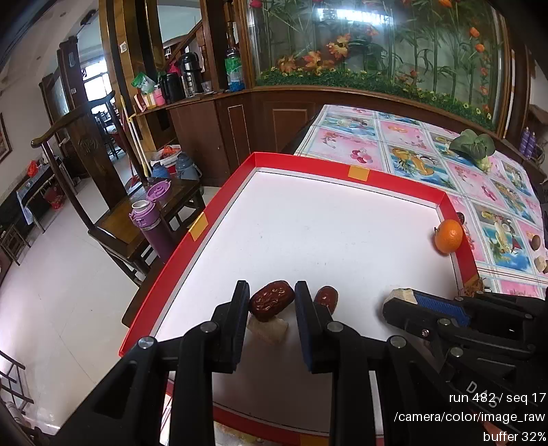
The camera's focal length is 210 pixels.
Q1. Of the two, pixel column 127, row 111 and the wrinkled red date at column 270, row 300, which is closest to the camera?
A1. The wrinkled red date at column 270, row 300.

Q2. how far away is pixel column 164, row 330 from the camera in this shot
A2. 13 centimetres.

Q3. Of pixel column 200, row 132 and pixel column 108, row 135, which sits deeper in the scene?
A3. Pixel column 108, row 135.

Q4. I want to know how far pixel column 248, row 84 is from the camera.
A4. 112 centimetres.

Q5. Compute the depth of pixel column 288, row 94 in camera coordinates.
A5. 110 centimetres.

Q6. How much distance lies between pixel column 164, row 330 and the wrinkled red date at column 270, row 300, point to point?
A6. 9 centimetres.

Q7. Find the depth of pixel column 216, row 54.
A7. 100 centimetres.

